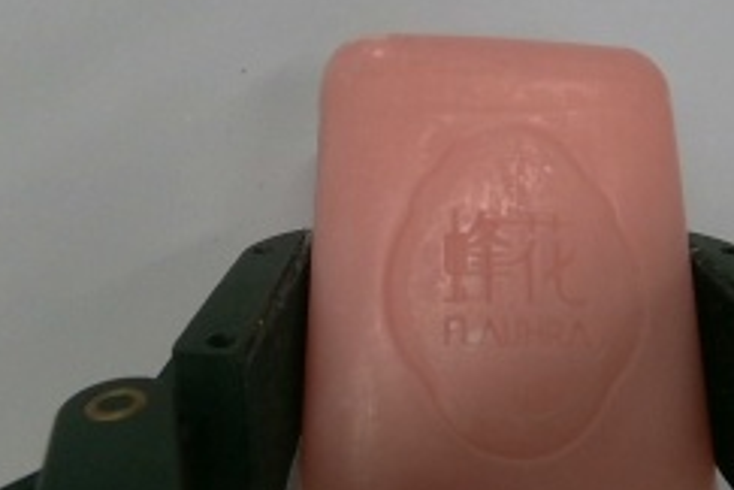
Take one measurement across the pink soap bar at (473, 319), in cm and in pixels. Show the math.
Actual size ~ 4.9 cm
Edge pixels: (312, 319), (693, 319)
Size in pixels = 693 - 312 = 381 px
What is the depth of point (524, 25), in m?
0.130
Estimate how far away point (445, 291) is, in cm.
8.0
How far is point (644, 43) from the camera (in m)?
0.130
